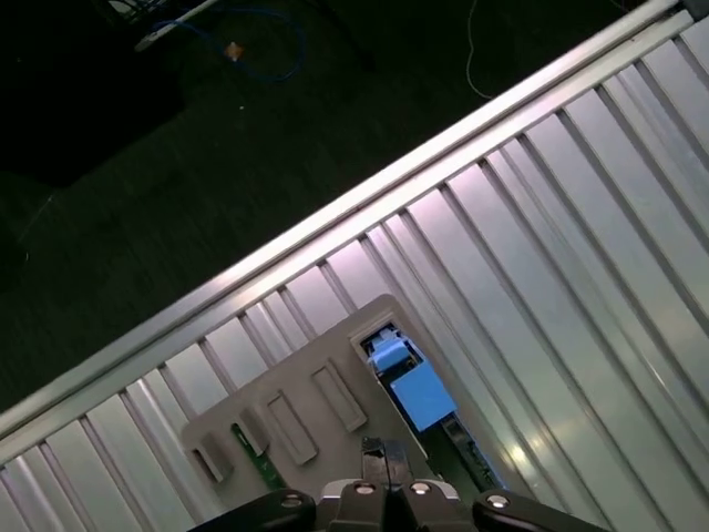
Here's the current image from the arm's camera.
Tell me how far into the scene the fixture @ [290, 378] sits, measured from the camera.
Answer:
The camera is 352 millimeters from the fixture @ [290, 378].
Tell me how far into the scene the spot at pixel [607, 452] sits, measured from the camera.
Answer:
The camera is 354 millimeters from the spot at pixel [607, 452].
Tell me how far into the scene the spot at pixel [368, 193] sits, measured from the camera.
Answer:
The camera is 366 millimeters from the spot at pixel [368, 193].
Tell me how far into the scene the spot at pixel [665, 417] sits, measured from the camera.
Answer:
The camera is 355 millimeters from the spot at pixel [665, 417].
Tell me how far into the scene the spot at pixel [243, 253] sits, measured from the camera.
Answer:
The camera is 1153 millimeters from the spot at pixel [243, 253].
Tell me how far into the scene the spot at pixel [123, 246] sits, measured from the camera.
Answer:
The camera is 1169 millimeters from the spot at pixel [123, 246].
